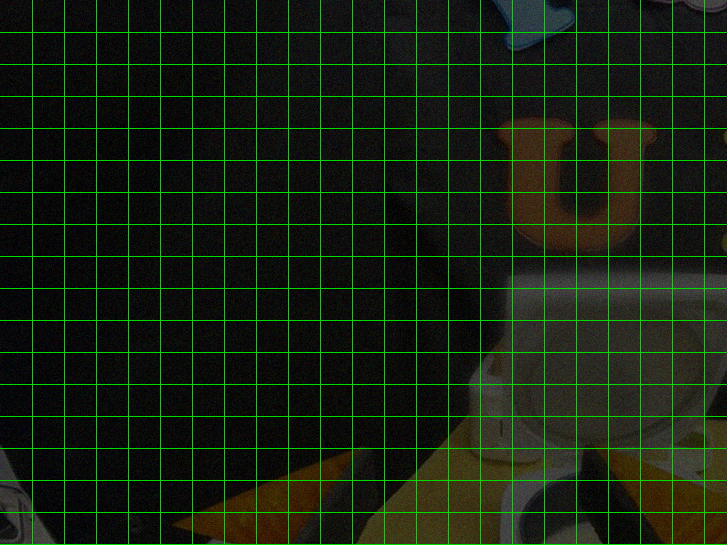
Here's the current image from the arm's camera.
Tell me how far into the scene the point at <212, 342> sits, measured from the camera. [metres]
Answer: Roughly 0.695 meters.
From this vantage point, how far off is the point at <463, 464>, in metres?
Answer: Roughly 0.619 meters.
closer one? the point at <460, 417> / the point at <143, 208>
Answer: The point at <143, 208>.
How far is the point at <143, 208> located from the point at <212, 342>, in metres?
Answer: Roughly 0.261 meters.
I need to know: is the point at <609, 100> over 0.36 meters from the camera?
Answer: Yes.
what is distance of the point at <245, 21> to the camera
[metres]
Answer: Roughly 0.637 meters.
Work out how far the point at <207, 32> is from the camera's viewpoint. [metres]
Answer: Roughly 0.597 meters.
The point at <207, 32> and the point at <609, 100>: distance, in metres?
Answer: Roughly 0.748 meters.
